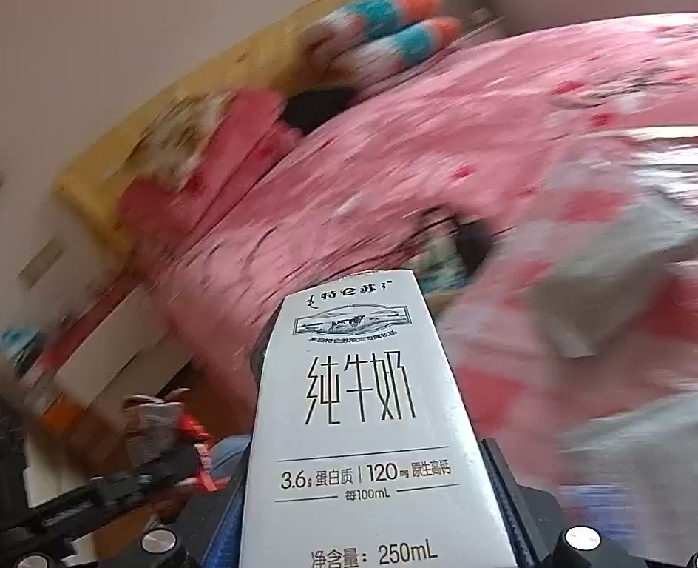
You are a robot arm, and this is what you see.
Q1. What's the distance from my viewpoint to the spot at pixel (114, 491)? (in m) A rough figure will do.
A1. The z-distance from the camera to the spot at pixel (114, 491) is 0.20m.

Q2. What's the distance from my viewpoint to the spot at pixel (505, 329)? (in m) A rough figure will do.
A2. The z-distance from the camera to the spot at pixel (505, 329) is 0.30m.

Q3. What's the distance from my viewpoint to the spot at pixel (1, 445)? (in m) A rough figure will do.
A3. The z-distance from the camera to the spot at pixel (1, 445) is 0.20m.

